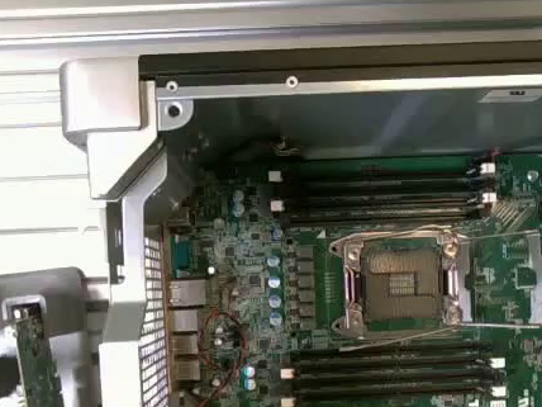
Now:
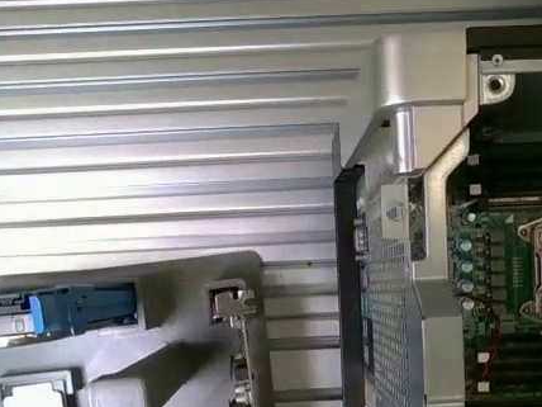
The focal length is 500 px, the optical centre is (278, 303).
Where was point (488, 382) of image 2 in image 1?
[293, 398]
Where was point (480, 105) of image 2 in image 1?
[159, 131]
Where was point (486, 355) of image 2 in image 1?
[291, 371]
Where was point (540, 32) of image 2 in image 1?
[215, 59]
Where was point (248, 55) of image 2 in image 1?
hidden
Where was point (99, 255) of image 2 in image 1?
out of view
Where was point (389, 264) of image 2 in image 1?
hidden
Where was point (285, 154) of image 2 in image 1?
hidden
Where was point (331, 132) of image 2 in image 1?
hidden
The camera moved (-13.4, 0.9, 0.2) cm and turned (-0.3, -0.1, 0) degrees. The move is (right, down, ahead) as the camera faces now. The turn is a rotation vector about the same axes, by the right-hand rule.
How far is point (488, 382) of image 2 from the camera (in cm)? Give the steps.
Same point in image 1: (293, 398)
Lens distortion: small
Corrected for the turn = (293, 398) rotated by (0.3, 0.1, 0) degrees = (294, 395)
Parallax in x = 294 - 488 = -194 px
Pixels from centre = 294 - 278 = 16 px
Depth = (focal length · move right - pixels from centre · move ahead) / parallax = (500 · (-13.4) - 16 · 0.2) / (-194) = (-6700 - 3.2) / (-194) = -6703.2 / (-194) = 34.6 cm
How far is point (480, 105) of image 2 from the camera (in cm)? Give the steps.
Same point in image 1: (159, 131)
Lens distortion: small
Corrected for the turn = (159, 131) rotated by (0.3, 0.1, 0) degrees = (160, 128)
Parallax in x = 160 - 480 = -320 px
Pixels from centre = 160 - 278 = -118 px
Depth = (focal length · move right - pixels from centre · move ahead) / parallax = (500 · (-13.4) - (-118) · 0.2) / (-320) = (-6700 - (-23.6)) / (-320) = -6676.4 / (-320) = 20.9 cm
